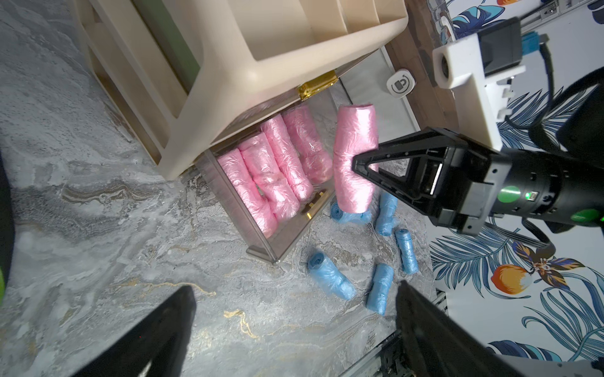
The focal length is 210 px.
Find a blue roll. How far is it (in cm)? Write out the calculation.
Position in the image: (334, 283)
Opposite edges: (311, 257), (349, 299)
Size in the image = √((349 - 311)² + (299 - 257)²) = 57 px
Physical size ≈ 10.6 cm
Distance from the camera = focal length · physical size / size in the image = 210 · 10.6 / 57 = 39.1 cm
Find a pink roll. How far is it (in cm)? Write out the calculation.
Position in the image: (357, 124)
Opposite edges: (350, 213), (359, 105)
Size in the image = √((359 - 350)² + (213 - 105)²) = 108 px
Physical size ≈ 10.9 cm
Distance from the camera = focal length · physical size / size in the image = 210 · 10.9 / 108 = 21.2 cm
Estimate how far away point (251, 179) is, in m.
0.253
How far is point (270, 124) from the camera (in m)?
0.271
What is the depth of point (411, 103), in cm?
47.5
